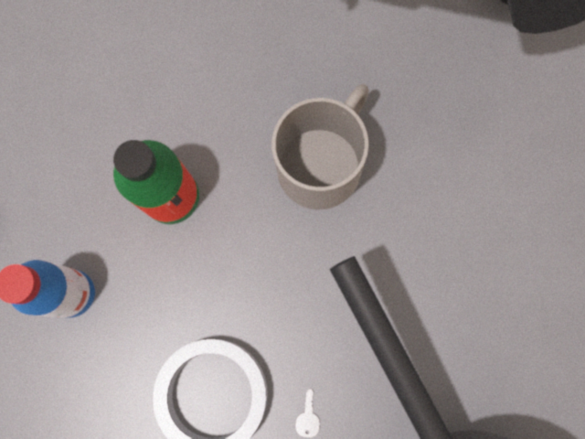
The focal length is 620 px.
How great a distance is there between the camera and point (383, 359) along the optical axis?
0.463 meters

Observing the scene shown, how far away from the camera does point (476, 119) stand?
60.7cm

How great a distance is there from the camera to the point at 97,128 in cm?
61.8

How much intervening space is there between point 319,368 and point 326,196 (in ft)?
0.523

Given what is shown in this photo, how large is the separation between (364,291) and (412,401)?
0.295 feet

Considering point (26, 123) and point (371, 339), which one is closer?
point (371, 339)

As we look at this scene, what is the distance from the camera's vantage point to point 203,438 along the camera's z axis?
55.3 cm

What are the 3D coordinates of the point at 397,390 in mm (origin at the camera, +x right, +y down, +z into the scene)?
(79, 129, 465)

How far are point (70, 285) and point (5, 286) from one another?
2.46 inches

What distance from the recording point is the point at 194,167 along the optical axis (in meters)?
0.607

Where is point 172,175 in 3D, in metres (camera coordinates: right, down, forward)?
(-0.098, -0.036, 0.504)

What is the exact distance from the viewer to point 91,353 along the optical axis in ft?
1.893

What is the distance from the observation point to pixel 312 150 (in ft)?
1.976

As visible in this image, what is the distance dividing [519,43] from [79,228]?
472 mm

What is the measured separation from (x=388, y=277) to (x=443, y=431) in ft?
0.522

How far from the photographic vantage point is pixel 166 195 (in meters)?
0.507

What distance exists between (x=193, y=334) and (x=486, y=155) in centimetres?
32.8

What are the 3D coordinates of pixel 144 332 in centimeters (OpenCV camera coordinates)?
(-13.8, 10.6, 57.9)

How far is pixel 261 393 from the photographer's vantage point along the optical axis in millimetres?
542

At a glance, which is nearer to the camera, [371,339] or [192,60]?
[371,339]
